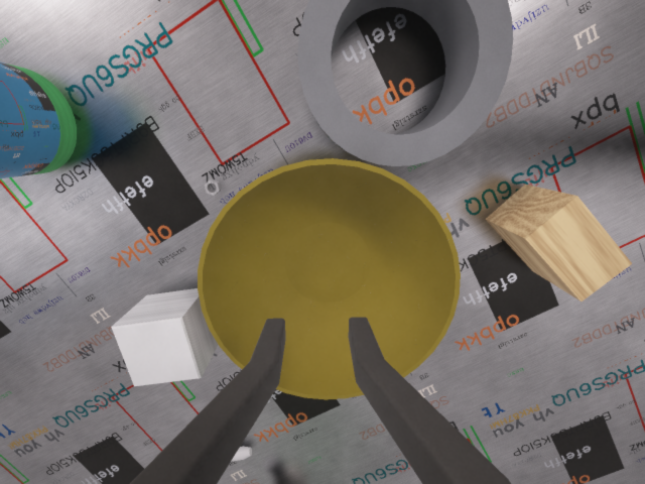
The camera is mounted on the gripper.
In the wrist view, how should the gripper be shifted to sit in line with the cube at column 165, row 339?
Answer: Left by 0.100 meters, down by 0.054 meters
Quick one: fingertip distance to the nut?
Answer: 0.147 meters
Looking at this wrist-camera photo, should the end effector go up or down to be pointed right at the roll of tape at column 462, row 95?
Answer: Up
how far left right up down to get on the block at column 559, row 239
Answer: Right by 0.144 meters, up by 0.016 meters
